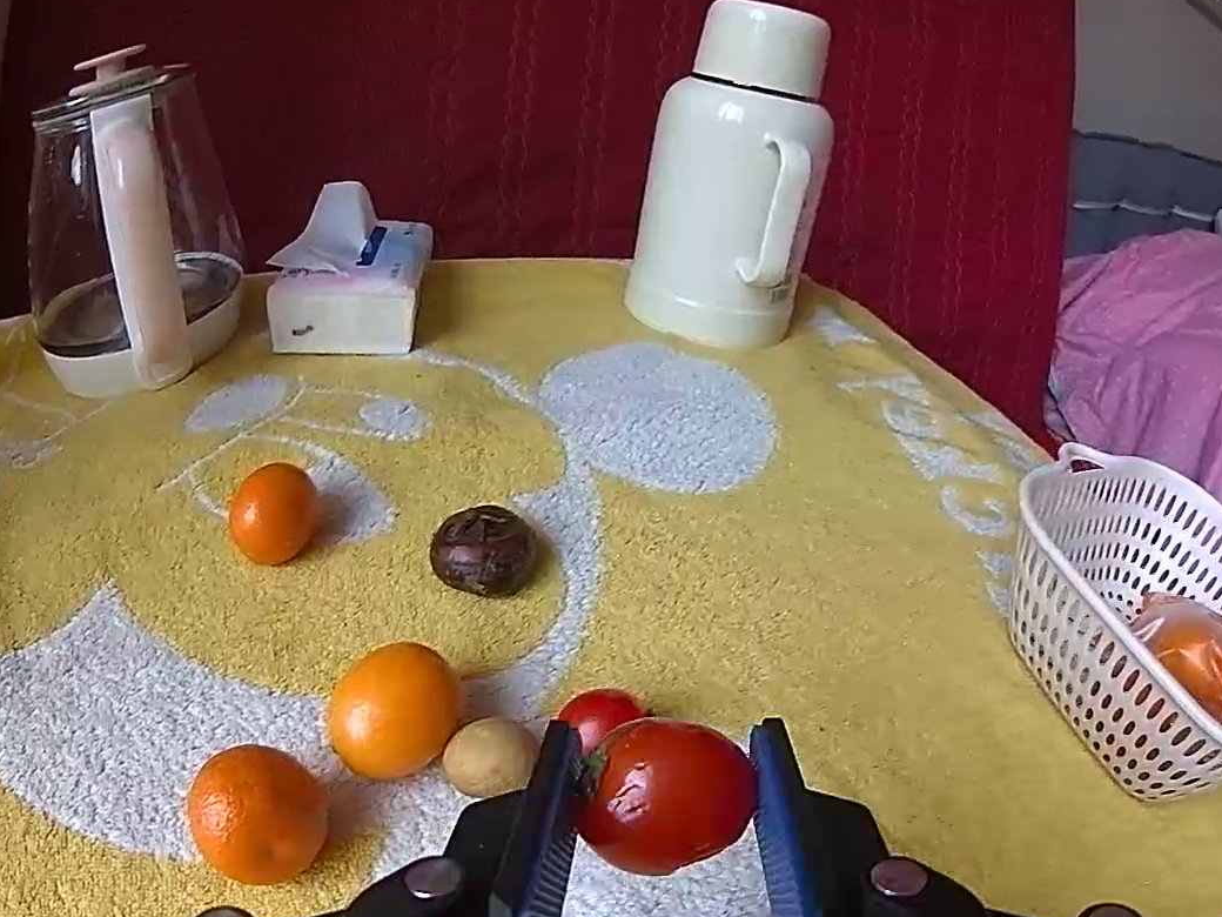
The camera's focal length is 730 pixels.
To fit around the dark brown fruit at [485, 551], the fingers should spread 1.6 inches.
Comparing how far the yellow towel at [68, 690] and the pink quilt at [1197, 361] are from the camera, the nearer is the yellow towel.
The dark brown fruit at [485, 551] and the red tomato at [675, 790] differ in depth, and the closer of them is the red tomato.
